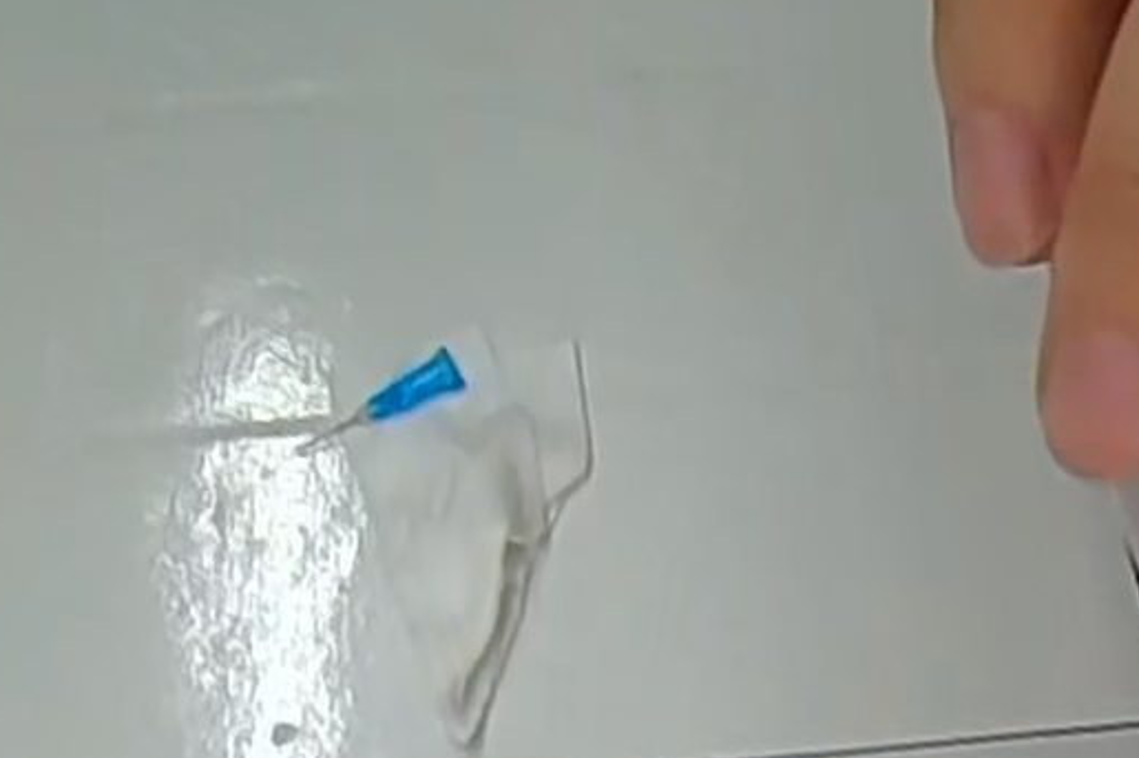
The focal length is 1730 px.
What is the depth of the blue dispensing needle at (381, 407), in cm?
29.4
